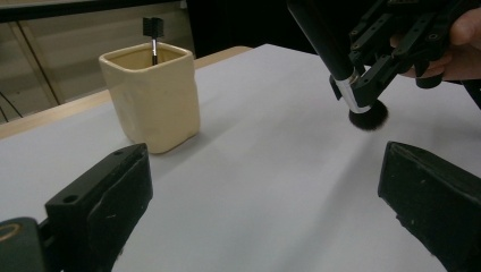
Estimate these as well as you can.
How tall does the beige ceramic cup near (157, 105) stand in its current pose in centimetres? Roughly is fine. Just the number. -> 11
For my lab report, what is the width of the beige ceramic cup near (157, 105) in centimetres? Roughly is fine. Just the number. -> 10
